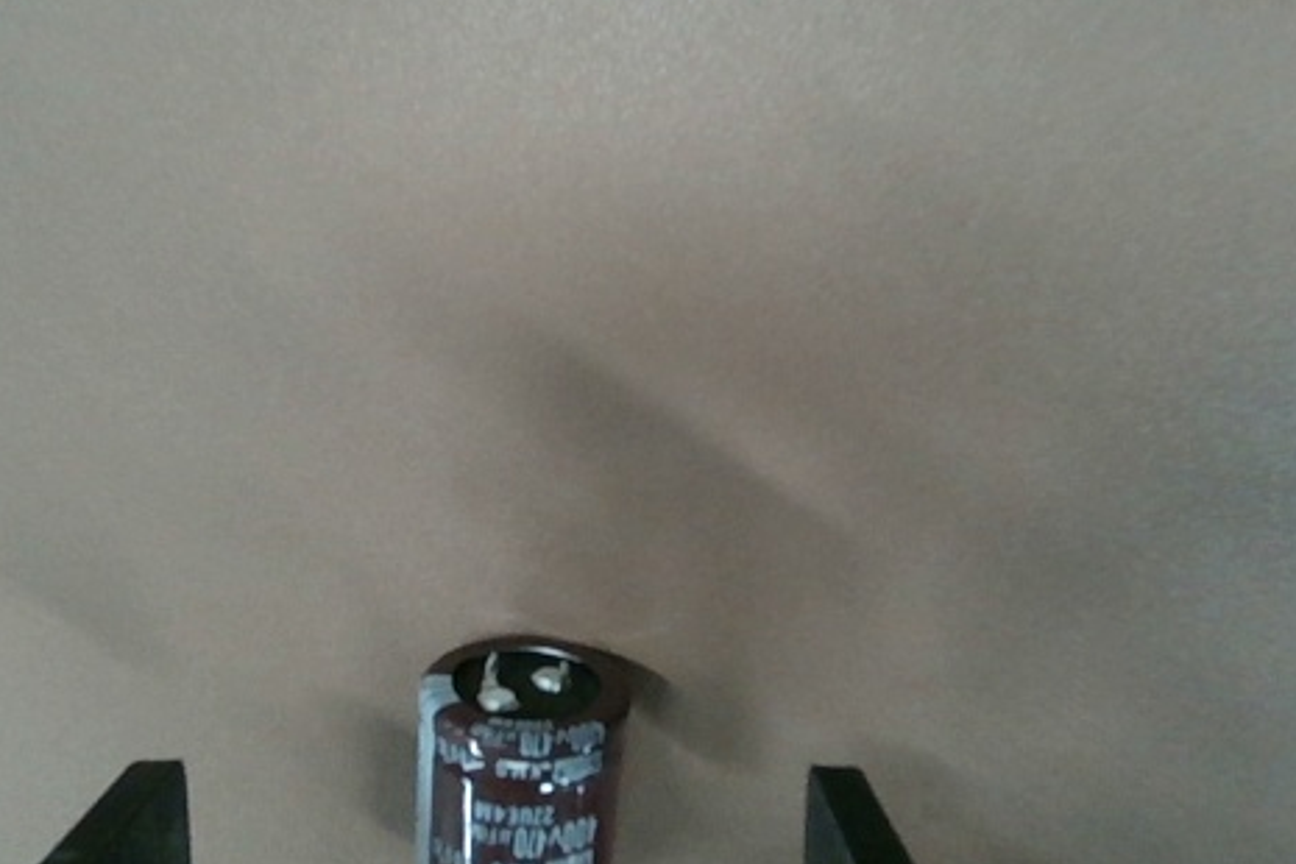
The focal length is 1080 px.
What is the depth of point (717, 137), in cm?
14.4
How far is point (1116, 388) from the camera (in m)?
0.141
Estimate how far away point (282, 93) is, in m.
0.155
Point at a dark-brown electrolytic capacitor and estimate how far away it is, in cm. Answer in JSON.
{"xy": [522, 840], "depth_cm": 14.5}
